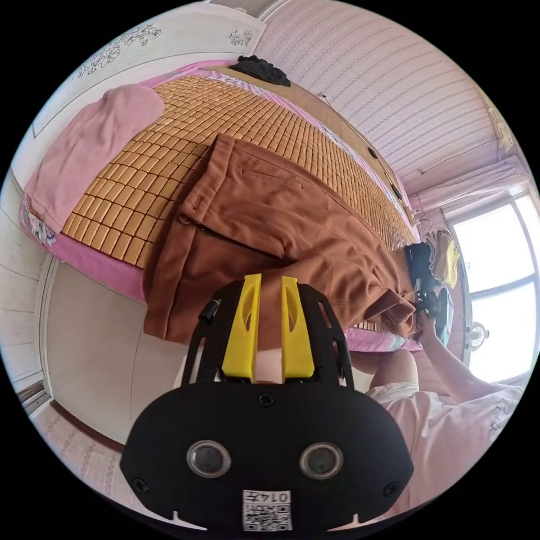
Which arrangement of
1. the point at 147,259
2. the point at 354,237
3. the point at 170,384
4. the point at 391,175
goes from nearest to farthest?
1. the point at 147,259
2. the point at 354,237
3. the point at 170,384
4. the point at 391,175

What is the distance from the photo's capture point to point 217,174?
0.240m

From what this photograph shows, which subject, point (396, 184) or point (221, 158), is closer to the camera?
point (221, 158)

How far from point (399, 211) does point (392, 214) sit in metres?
0.296

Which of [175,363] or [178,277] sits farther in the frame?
[175,363]

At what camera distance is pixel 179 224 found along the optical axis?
20.6 cm

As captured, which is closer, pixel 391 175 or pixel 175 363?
pixel 175 363

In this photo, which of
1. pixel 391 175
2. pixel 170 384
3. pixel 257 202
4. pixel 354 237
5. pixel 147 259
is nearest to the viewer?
pixel 147 259

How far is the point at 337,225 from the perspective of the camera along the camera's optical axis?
1.259 feet

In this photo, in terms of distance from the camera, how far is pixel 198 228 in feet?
0.721

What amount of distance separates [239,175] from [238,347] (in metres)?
0.311

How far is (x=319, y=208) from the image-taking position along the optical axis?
36.7cm

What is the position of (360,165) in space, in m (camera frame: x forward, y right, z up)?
(0.748, 0.551, 0.683)

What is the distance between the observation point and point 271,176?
1.023 ft

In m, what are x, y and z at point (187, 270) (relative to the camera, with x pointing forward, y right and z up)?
(0.208, -0.121, 0.007)

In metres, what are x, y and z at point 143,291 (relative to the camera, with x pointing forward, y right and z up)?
(0.197, -0.198, -0.024)

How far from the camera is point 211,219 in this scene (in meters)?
0.227

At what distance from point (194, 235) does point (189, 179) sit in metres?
0.132

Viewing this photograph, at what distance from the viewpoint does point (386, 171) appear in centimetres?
111.4

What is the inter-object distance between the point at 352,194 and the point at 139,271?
72.5cm

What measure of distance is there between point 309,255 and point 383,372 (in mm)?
684

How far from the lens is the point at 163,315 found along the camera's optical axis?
0.183m

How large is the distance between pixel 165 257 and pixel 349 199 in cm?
61.3
